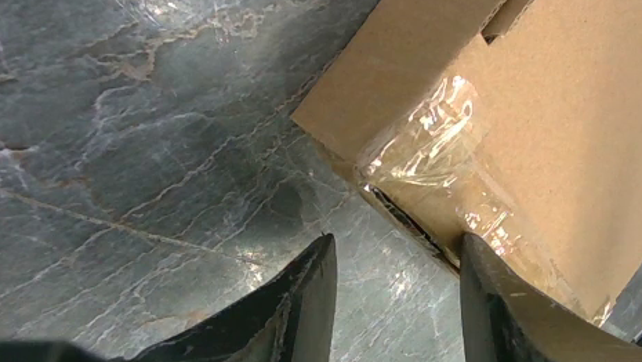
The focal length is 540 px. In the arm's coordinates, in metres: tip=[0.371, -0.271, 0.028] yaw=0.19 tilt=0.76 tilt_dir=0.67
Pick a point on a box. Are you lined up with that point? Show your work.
Box: pixel (519, 100)
Where the gripper would land if lowered straight down: (351, 215)
Offset right in the image ≈ 0.028 m
Offset up in the image ≈ 0.040 m
Image right, in the arm's axes = (cos(yaw), sin(yaw)) = (cos(0.19), sin(0.19)) = (0.982, 0.189)
Image up, in the arm's axes = (-sin(yaw), cos(yaw)) = (-0.189, 0.982)
Move = offset right · image right + offset up · image up = 0.028 · (0.982, 0.189) + 0.040 · (-0.189, 0.982) = (0.020, 0.045) m
Target = tip + move = (0.371, -0.271) + (0.020, 0.045) = (0.391, -0.226) m
Distance to move = √(0.020² + 0.045²) = 0.049 m
Lined up (within 0.02 m)? 0.049 ≥ 0.02, so no
